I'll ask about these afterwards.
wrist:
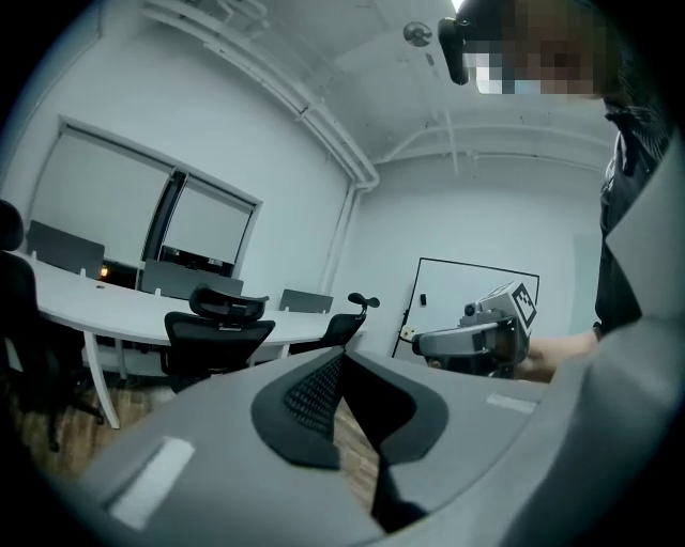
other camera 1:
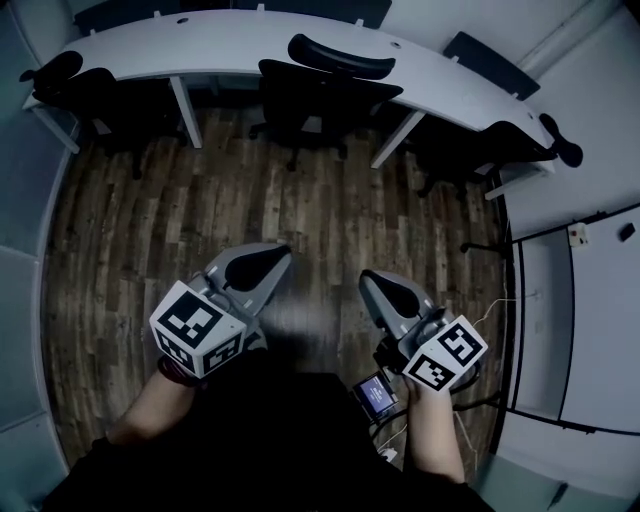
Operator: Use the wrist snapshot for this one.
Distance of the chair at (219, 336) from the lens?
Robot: 0.6 m
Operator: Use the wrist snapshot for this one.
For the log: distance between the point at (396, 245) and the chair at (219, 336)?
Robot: 2.0 m
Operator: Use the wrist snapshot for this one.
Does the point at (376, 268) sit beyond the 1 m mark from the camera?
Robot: yes
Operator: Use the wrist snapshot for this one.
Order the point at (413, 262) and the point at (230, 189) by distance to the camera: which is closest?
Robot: the point at (230, 189)
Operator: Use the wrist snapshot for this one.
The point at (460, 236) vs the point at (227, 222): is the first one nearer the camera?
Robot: no
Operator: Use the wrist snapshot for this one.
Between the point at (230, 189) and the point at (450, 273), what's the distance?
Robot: 2.2 m
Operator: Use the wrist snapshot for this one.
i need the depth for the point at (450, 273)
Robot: 1.4 m
